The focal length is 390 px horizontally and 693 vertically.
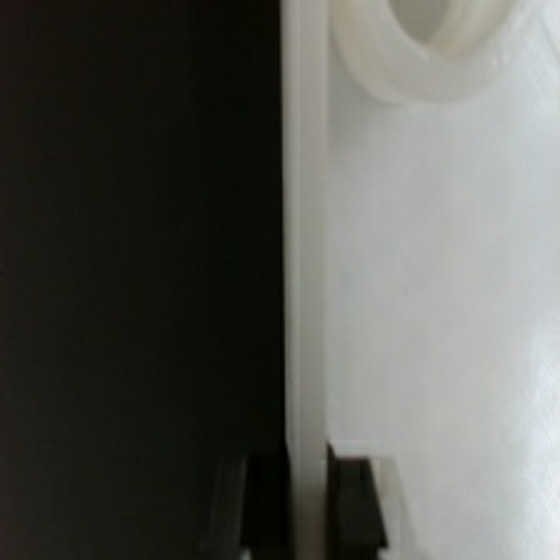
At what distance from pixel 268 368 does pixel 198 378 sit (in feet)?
0.072

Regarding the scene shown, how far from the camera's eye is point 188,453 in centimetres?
12.6

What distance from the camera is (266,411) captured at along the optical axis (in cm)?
12.5

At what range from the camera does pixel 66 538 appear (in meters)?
0.128

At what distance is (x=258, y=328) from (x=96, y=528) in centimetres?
6.5

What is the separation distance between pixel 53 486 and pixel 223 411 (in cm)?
5.6

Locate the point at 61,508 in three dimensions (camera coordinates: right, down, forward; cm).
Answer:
(-7.1, 4.2, 12.7)

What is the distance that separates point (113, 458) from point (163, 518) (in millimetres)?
19

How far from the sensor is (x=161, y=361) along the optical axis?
0.122m

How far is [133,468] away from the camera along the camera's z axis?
0.126 meters

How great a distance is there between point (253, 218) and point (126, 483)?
63 mm

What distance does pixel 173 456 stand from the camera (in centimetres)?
12.6

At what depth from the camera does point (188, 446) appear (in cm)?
12.6

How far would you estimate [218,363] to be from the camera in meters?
0.123

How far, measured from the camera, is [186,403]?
0.124m

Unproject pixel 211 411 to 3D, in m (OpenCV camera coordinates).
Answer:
(-0.023, 0.024, 0.124)

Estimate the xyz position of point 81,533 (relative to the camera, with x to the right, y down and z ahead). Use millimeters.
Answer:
(-66, 47, 128)

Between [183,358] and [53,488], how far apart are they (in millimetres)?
49
